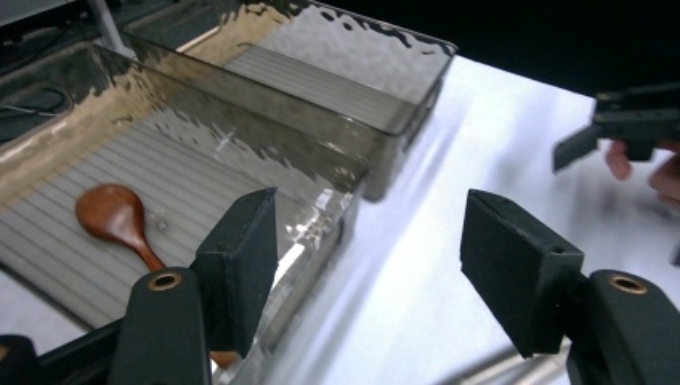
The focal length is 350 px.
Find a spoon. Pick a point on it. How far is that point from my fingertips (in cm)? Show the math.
Where the fingertips would meet: at (371, 212), depth ≈ 11.2 cm
Spoon: at (109, 207), depth ≈ 25.5 cm
Ahead = object depth - fingertip depth = 25.5 - 11.2 = 14.3 cm
Right of the fingertips ≈ -17.9 cm
Down from the fingertips ≈ 0.5 cm
Distance = √(ahead² + right² + down²) = √(14.3² + (-17.9)² + 0.5²) = 22.9 cm
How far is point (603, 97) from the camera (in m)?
0.276
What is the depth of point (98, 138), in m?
0.313
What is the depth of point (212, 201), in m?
0.281
